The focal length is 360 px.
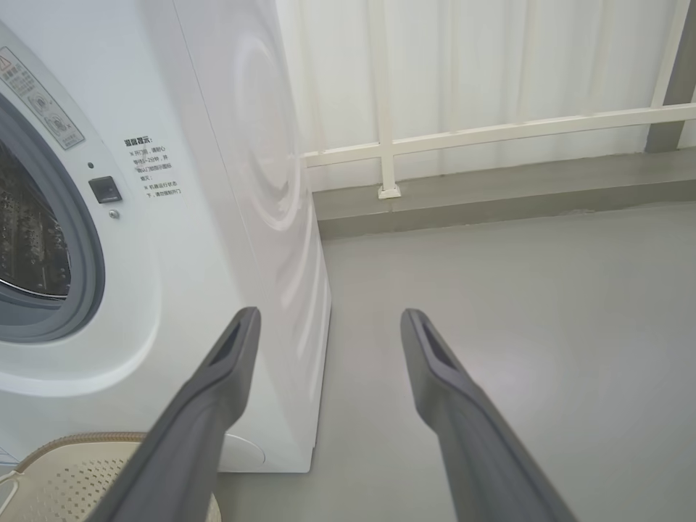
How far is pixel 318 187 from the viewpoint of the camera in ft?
4.353

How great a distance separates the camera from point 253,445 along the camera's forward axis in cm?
46.3

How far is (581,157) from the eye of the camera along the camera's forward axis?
1.290 metres

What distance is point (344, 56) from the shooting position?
1.103 meters

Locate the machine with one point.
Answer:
[182, 253]

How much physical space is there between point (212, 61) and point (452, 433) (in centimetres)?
35.0

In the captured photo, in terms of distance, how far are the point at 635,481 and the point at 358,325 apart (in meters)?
0.520

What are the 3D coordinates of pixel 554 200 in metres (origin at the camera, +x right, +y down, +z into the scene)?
(0.594, -0.174, 1.088)

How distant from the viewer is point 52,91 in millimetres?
259

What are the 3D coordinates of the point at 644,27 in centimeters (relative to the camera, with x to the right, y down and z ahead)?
(79.8, -62.7, 101.9)

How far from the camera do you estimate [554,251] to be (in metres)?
0.951

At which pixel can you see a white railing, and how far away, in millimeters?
(509,131), 1148 millimeters

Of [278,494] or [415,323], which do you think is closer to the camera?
[415,323]

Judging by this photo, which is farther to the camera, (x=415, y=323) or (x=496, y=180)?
(x=496, y=180)

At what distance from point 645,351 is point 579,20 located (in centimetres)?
89.0

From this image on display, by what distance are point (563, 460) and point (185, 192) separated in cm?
59.7

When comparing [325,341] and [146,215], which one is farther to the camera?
[325,341]

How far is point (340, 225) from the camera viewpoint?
117.2cm

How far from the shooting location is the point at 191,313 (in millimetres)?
342
